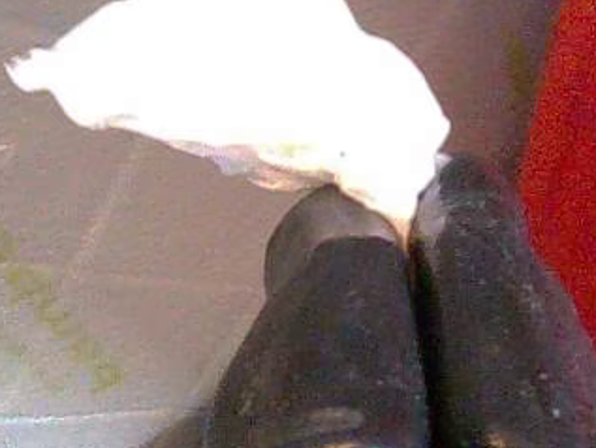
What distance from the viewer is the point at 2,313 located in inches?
13.67

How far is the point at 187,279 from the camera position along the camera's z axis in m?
0.390

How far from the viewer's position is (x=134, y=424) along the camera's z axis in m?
0.450

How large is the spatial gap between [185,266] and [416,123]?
30.3cm

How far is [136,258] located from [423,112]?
288 millimetres

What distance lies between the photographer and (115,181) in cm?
32.9

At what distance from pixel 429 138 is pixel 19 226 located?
0.867 feet

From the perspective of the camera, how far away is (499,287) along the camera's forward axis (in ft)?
0.211

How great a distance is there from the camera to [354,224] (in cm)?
8.0

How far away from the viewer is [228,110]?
8.6 centimetres

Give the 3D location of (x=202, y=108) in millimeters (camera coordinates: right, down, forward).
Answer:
(-10, -12, 86)

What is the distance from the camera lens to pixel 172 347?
0.420 metres

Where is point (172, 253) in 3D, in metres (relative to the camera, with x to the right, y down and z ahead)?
(-0.059, 0.015, 0.373)

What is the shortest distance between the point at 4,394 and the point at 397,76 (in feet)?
1.127

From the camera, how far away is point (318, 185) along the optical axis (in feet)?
0.289

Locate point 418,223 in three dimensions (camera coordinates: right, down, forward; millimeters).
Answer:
(13, 0, 82)
